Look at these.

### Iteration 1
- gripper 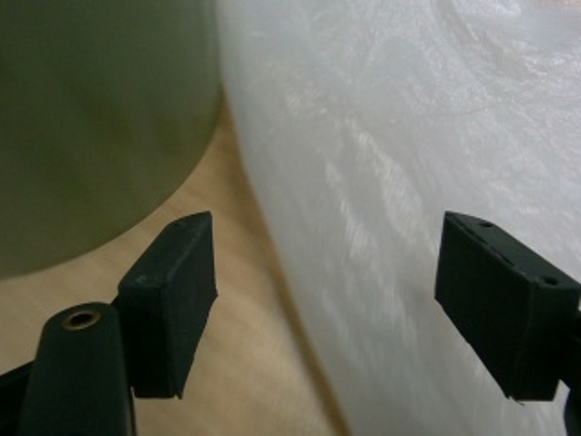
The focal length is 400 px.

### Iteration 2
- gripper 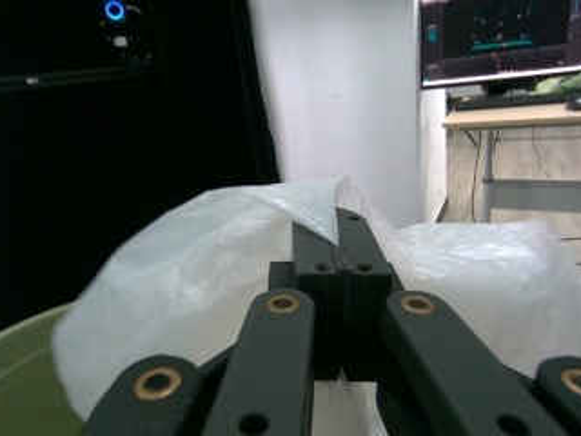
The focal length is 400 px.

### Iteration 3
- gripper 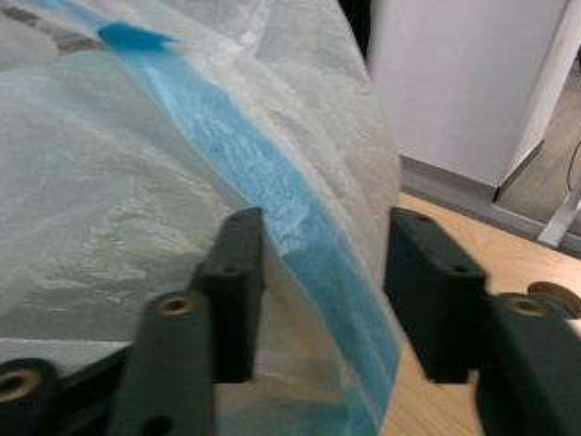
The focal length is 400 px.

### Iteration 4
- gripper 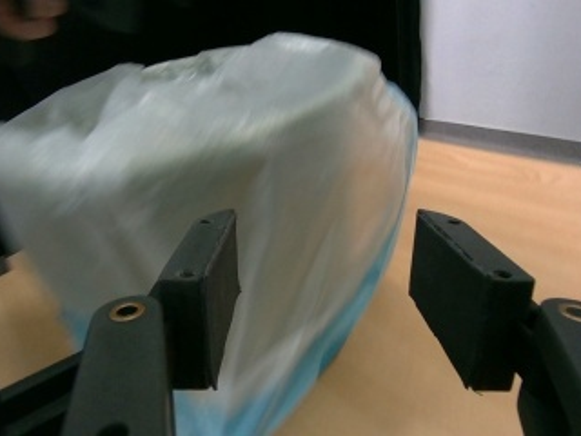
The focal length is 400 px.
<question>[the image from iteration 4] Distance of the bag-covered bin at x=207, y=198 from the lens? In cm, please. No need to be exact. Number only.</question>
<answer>15</answer>
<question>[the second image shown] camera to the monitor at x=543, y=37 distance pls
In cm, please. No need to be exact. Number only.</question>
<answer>148</answer>
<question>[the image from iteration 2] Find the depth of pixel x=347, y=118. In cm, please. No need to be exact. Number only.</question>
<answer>182</answer>
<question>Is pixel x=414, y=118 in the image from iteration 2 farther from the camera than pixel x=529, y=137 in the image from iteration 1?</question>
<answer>Yes</answer>
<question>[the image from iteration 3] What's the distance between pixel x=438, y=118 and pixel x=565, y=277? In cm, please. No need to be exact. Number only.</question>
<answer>150</answer>
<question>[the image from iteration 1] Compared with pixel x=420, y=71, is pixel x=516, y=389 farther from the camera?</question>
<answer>No</answer>
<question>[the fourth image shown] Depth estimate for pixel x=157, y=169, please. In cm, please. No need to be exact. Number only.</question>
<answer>14</answer>
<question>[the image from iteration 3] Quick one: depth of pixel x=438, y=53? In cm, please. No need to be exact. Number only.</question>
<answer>164</answer>
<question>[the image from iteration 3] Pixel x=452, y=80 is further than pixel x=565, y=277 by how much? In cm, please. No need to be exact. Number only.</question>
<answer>126</answer>
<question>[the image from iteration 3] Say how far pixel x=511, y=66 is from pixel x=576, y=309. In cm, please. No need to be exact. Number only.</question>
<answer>144</answer>
